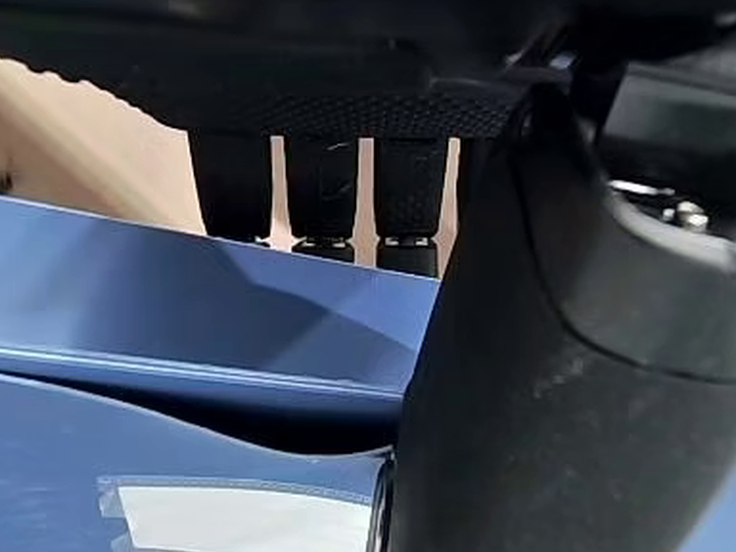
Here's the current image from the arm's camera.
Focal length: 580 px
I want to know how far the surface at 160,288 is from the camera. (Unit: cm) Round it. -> From where the picture was taken, the surface at 160,288 is about 10 centimeters away.
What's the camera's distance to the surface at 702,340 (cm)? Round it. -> The surface at 702,340 sits 6 centimeters from the camera.
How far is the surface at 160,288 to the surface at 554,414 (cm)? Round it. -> The 3D distance between the surface at 160,288 and the surface at 554,414 comes to 7 centimeters.
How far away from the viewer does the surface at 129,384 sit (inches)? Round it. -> The surface at 129,384 sits 4 inches from the camera.
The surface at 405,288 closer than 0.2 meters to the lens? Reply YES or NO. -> YES
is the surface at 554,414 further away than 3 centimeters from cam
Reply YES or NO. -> YES
